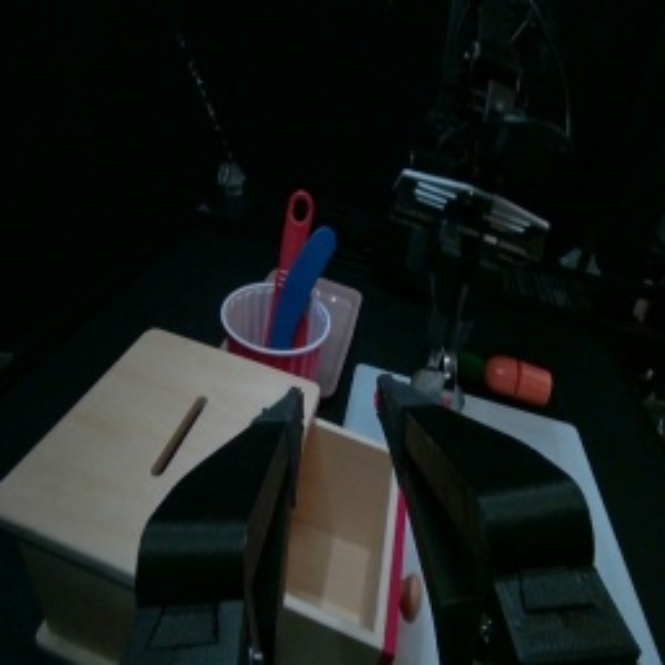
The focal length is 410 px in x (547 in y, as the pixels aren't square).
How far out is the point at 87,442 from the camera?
25.4 cm

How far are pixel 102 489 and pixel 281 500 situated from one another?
173mm

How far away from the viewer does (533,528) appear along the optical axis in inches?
2.82

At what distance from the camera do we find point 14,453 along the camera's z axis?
38.8 cm

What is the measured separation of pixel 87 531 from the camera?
216 millimetres

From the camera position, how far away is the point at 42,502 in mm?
223

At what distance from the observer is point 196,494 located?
8.1cm

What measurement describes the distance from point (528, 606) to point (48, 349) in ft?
1.87

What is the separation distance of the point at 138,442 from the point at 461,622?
0.23m

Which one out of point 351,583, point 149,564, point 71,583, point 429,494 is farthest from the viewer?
point 351,583

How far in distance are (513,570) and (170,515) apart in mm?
63

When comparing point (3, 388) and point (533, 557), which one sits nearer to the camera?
point (533, 557)

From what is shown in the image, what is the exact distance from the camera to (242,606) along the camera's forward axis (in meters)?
0.07

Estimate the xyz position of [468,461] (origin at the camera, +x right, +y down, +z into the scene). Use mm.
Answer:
(29, 20, 86)

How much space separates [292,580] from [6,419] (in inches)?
12.97

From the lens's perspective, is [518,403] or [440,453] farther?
[518,403]

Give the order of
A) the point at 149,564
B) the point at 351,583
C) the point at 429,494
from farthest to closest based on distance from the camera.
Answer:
1. the point at 351,583
2. the point at 429,494
3. the point at 149,564

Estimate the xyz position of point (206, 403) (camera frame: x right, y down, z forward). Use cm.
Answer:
(-9.2, 3.8, 29.5)

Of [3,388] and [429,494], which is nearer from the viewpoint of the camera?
[429,494]

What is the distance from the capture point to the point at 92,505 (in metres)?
0.23

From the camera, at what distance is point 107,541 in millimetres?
214

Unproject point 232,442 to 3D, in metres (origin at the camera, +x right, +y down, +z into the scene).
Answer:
(-0.025, 0.021, 0.103)

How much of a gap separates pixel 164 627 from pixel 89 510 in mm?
193
